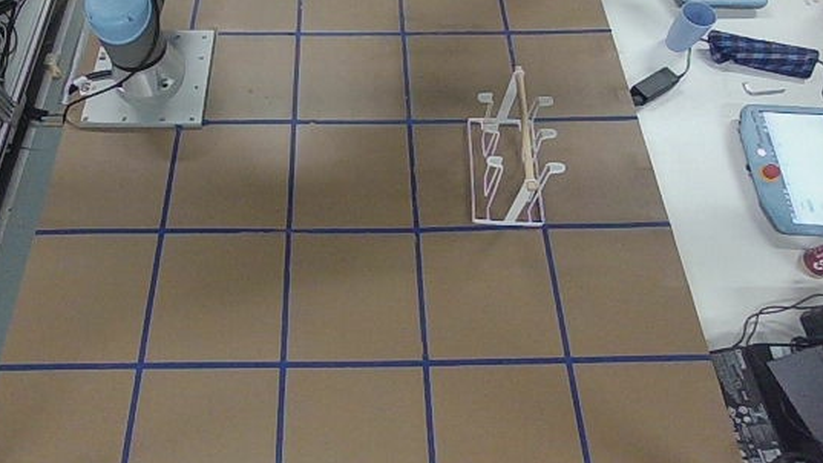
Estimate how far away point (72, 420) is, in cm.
90.6
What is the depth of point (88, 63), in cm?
125.1
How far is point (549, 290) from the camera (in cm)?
100.2
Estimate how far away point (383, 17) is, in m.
1.322
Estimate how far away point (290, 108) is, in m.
1.199
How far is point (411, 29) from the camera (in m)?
1.301
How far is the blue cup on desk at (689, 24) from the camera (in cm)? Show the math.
Actual size ≈ 12.2 cm
Edges: (672, 46), (706, 3)
Size in the image = √((706 − 672)² + (46 − 3)²) = 55 px
Focal length ≈ 570 px
Depth = focal length × actual size / size in the image = 570 × 12.2 / 55 = 126.4 cm
